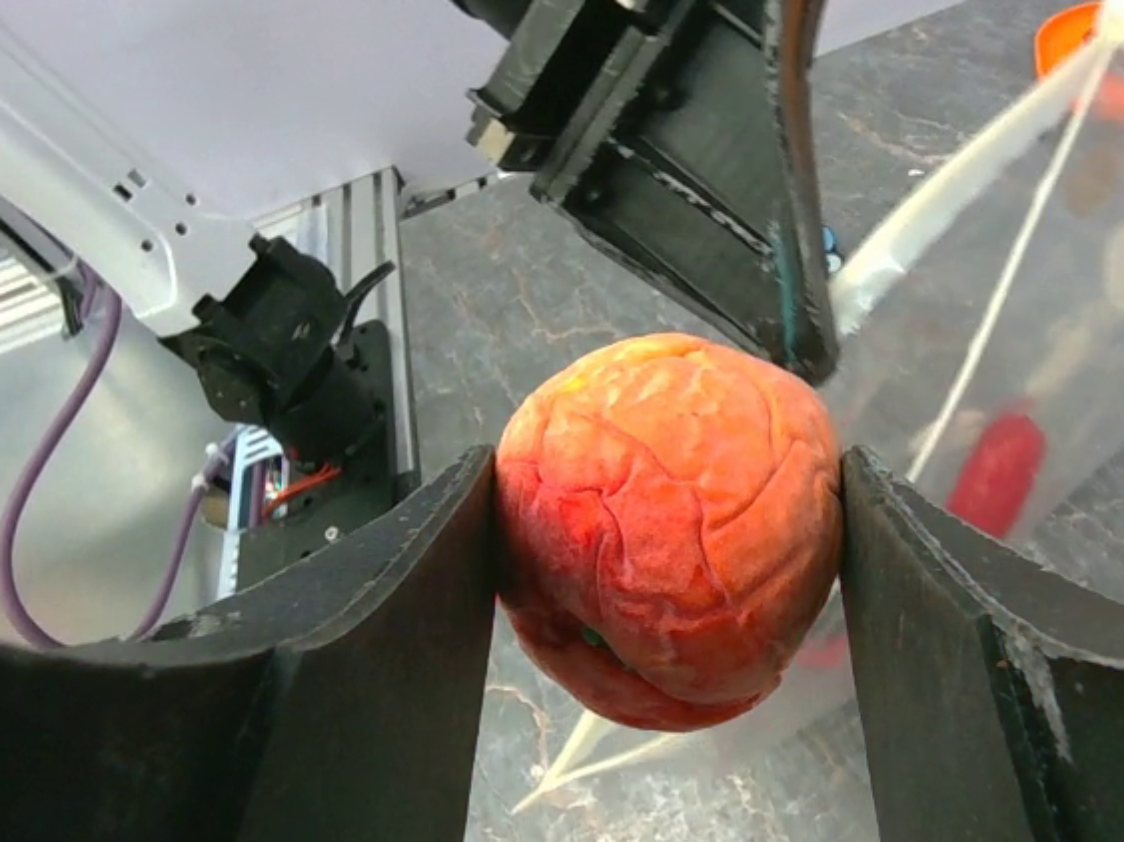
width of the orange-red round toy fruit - 5.1 cm.
